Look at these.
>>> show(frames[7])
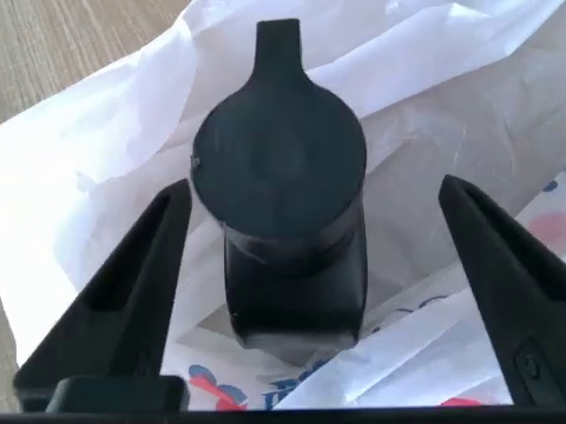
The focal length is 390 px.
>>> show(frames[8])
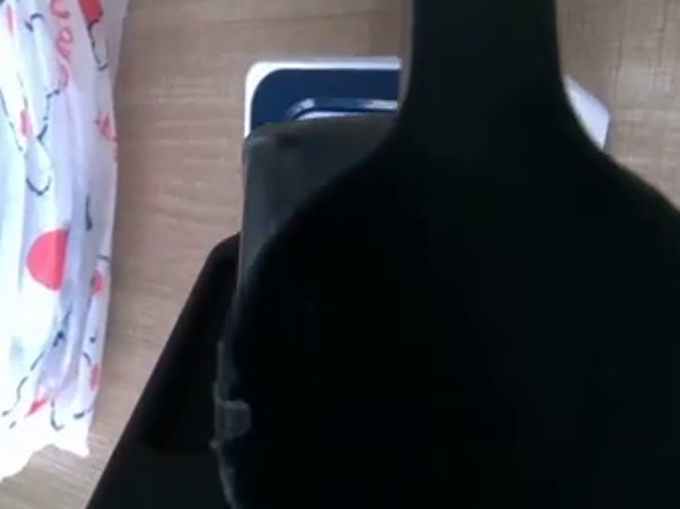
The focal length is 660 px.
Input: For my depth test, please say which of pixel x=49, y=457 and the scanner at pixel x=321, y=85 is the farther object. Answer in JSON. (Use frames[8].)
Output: {"answer": "pixel x=49, y=457"}
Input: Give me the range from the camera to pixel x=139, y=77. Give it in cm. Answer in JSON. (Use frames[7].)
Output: {"answer_cm": 18.7}
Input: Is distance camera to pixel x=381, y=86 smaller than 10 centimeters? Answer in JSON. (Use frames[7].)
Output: {"answer": false}
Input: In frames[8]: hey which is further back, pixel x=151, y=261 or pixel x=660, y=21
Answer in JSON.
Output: {"answer": "pixel x=151, y=261"}
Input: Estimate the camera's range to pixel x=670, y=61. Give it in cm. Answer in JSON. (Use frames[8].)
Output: {"answer_cm": 20.3}
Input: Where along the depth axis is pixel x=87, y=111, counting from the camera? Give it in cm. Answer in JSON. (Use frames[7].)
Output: {"answer_cm": 16.5}
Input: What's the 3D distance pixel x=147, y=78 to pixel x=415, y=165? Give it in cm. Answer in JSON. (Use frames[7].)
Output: {"answer_cm": 14.0}
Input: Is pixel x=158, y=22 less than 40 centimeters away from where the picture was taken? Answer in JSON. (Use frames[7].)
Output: {"answer": true}
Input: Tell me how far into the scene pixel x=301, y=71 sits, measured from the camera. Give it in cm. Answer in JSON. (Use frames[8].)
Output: {"answer_cm": 18.7}
